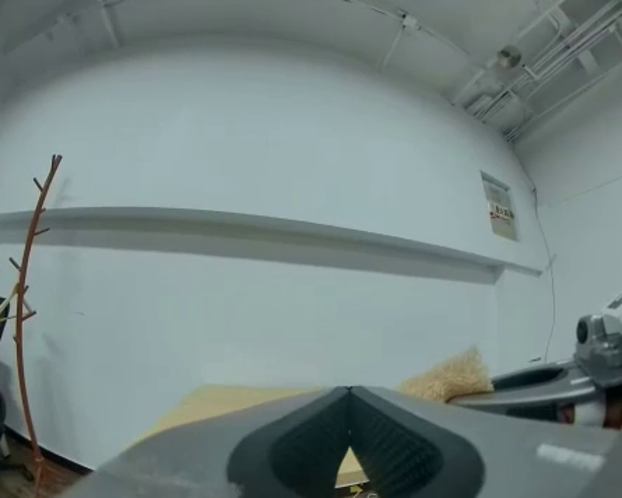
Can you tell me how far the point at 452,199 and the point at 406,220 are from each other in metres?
0.42

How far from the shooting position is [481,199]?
1159 millimetres

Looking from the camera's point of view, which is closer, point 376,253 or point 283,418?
point 283,418

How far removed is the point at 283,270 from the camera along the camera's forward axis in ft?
3.20

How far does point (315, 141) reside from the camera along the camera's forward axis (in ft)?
3.38

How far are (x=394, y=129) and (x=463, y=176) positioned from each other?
21.84 inches

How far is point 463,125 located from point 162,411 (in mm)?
2685

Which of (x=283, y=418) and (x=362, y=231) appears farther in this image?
(x=362, y=231)

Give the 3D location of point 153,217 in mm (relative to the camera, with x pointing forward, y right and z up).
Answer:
(903, -742, 164)

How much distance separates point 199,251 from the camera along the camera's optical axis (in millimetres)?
938

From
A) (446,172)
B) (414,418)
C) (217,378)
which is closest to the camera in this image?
(414,418)

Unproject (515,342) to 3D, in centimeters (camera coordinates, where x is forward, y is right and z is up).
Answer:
(102.2, 148.8, -64.5)

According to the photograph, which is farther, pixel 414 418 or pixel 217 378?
pixel 217 378

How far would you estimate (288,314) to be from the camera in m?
0.93

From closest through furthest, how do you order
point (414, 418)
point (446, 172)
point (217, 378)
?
point (414, 418)
point (217, 378)
point (446, 172)

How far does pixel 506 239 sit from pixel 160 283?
2080mm

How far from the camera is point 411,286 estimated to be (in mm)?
1047

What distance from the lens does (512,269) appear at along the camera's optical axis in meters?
1.13

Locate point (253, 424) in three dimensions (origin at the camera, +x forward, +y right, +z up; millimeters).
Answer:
(57, -22, -58)

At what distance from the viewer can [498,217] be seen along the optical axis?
1.15m

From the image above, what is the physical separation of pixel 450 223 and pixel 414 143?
0.55 meters

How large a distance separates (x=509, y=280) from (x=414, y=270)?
0.87 meters

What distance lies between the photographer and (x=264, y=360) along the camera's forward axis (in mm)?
860
